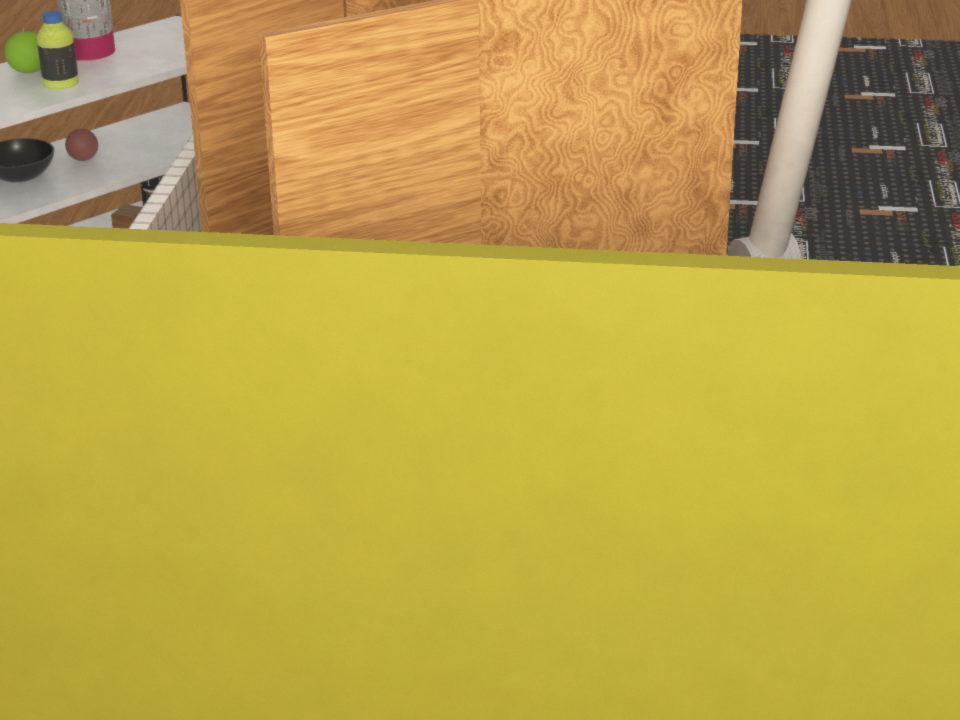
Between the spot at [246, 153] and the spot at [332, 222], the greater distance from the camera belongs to the spot at [246, 153].
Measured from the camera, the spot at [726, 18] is 1.68 m away.
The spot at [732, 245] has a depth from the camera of 2.12 m.
